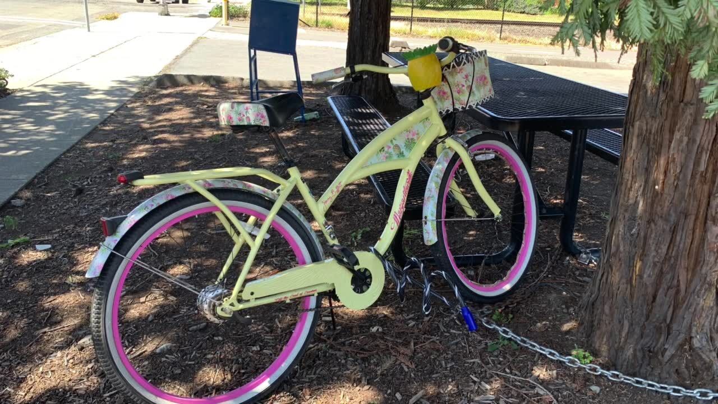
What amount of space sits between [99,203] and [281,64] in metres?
6.50

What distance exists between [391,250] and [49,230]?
2313 mm

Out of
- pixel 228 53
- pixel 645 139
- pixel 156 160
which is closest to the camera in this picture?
pixel 645 139

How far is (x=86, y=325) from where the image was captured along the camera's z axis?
2959 millimetres

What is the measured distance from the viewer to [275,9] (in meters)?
6.50

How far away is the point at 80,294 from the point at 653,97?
115 inches

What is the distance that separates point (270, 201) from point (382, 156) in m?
0.63

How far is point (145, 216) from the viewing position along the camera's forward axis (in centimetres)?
218

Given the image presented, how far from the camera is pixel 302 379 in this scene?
8.51 ft

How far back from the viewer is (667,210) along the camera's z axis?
2.34 meters

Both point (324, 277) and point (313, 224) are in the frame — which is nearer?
point (324, 277)

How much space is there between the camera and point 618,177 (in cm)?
250

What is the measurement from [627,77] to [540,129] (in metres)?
10.6

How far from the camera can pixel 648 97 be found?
89.9 inches

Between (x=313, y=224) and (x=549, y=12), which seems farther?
(x=313, y=224)

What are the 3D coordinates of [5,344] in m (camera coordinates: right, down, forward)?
(-1.65, 0.66, 2.79)

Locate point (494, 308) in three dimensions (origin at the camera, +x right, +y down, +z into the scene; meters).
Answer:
(0.70, 0.55, 3.08)

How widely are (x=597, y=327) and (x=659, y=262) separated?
17.5 inches

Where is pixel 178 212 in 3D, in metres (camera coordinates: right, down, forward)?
(-0.68, 0.04, 2.24)

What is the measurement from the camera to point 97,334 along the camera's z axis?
2189mm

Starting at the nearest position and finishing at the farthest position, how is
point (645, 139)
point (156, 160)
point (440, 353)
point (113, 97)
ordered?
point (645, 139), point (440, 353), point (156, 160), point (113, 97)

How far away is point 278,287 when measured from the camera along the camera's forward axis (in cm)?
243

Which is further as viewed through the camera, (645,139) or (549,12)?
(645,139)
